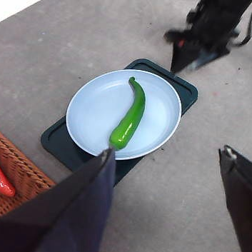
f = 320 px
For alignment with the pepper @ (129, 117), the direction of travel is left.
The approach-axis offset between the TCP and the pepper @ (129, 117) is 399 millimeters.
